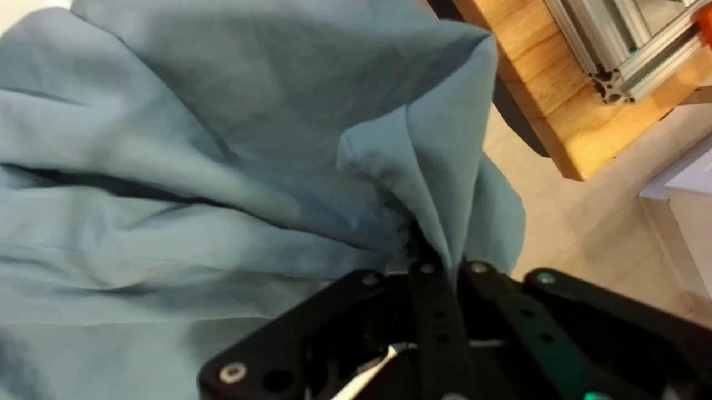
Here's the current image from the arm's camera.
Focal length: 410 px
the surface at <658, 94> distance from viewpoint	0.373 m.
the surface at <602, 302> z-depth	0.108 m.
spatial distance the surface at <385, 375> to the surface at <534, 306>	0.041 m.
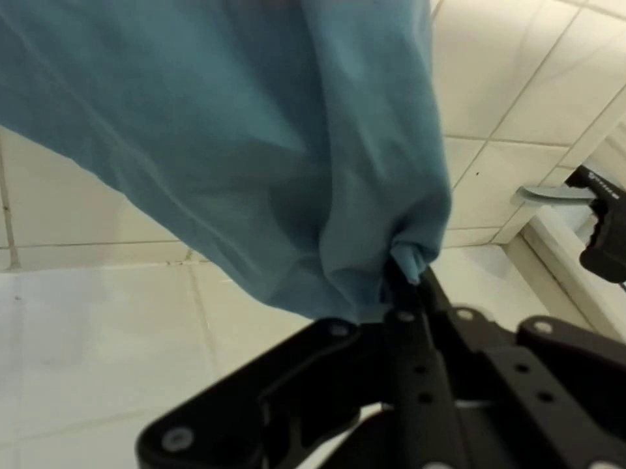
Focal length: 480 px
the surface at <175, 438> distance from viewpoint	0.086 m.
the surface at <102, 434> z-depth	0.270 m.
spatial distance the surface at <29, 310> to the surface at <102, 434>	0.095 m.
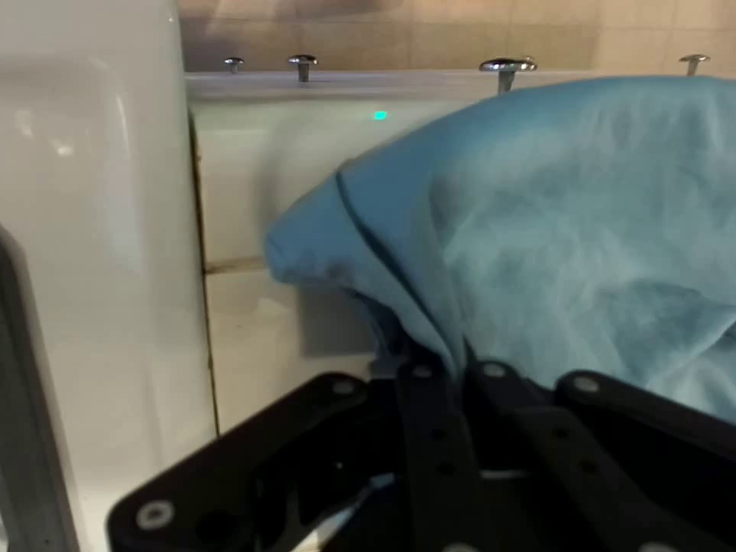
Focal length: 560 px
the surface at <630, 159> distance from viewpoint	0.174 m.
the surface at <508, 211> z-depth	0.164 m.
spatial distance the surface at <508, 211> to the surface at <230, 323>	0.085 m.
